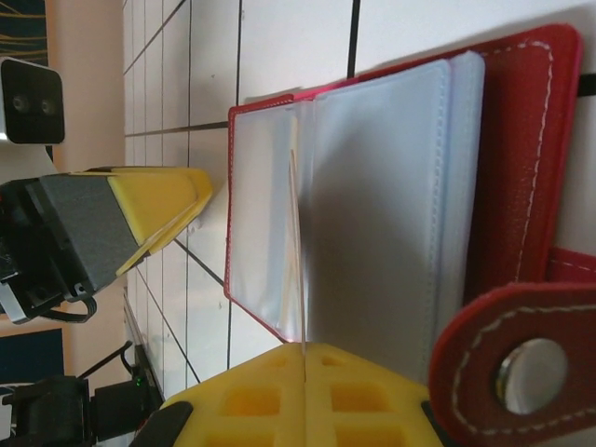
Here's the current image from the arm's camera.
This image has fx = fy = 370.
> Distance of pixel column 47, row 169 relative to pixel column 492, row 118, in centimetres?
Approx. 23.7 centimetres.
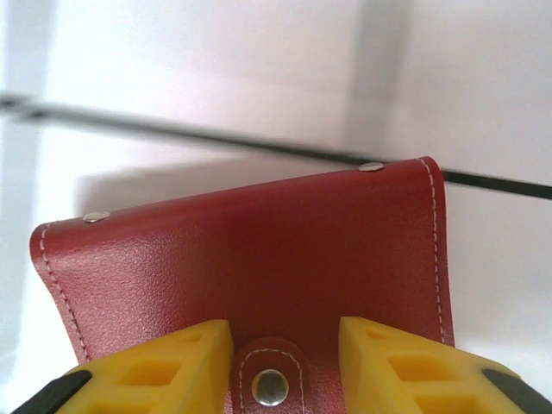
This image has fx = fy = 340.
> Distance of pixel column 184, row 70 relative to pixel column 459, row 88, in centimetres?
Approx. 7.8 centimetres.
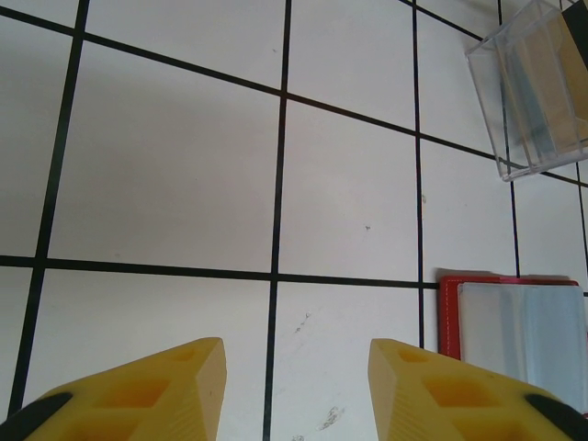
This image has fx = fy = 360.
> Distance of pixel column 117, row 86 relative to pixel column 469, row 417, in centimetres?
Approx. 17.6 centimetres.
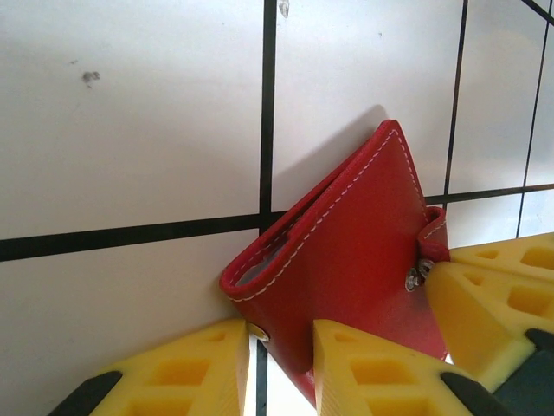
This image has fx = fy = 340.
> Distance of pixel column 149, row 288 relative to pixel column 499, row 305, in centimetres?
Approx. 9.1 centimetres.
